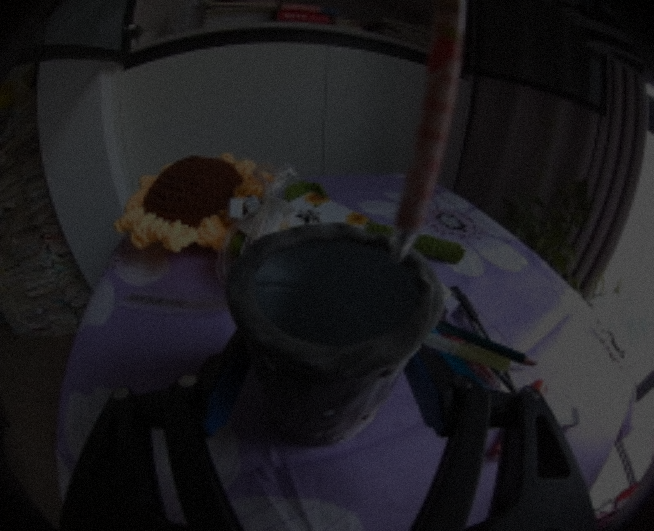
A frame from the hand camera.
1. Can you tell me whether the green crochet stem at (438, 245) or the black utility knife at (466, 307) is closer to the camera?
The black utility knife.
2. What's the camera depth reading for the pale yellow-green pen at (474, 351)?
Around 141 mm.
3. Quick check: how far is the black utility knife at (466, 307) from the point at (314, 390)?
Around 178 mm.
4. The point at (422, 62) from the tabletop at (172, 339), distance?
Around 870 mm.
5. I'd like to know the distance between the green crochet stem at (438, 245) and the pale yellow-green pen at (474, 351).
Around 136 mm.
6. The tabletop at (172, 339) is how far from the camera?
Around 161 mm.
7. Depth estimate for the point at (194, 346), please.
Around 159 mm.
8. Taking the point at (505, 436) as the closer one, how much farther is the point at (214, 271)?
Around 173 mm.
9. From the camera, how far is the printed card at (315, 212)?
Around 259 mm.
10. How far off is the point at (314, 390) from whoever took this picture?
Around 62 mm.
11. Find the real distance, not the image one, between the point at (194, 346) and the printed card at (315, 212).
Around 175 mm.
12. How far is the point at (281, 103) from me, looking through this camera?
Around 503 mm.
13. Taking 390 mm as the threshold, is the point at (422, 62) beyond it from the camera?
Yes.
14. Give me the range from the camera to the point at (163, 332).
Around 164 mm.
